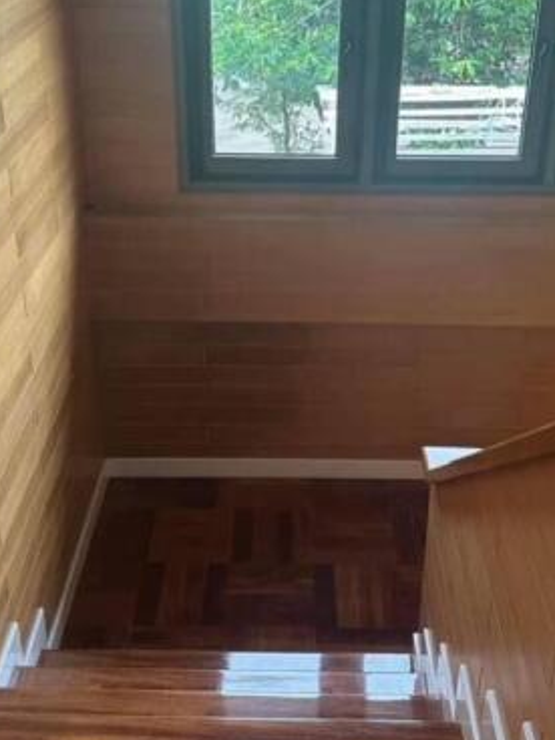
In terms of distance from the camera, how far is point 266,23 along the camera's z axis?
3073mm

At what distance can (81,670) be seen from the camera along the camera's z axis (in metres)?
2.65

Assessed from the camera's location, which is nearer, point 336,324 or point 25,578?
point 25,578

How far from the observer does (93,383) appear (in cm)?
350

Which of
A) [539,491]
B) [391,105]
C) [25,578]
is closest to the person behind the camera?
[539,491]

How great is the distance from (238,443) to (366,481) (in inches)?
20.5

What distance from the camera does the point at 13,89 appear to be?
2388mm

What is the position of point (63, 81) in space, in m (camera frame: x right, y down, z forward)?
(-0.66, -0.89, 2.90)

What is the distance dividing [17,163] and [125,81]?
31.2 inches

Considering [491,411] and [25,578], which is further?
[491,411]

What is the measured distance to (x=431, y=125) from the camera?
3.21m

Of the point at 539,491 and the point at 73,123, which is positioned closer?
the point at 539,491

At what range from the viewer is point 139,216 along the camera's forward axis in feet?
10.7

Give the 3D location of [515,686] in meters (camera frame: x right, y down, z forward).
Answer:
(0.41, 0.54, 1.67)

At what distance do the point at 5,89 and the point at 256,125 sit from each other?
1.11 metres

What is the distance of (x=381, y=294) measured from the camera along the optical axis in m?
3.33

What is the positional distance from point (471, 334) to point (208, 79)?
4.24 feet

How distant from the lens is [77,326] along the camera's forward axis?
3220mm

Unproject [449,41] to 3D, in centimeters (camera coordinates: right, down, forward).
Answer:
(57, -109, 308)

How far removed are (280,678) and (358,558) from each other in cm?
91

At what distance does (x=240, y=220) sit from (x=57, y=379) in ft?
2.69

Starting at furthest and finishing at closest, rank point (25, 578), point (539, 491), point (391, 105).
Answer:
point (391, 105) > point (25, 578) > point (539, 491)

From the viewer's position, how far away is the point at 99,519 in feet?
11.7
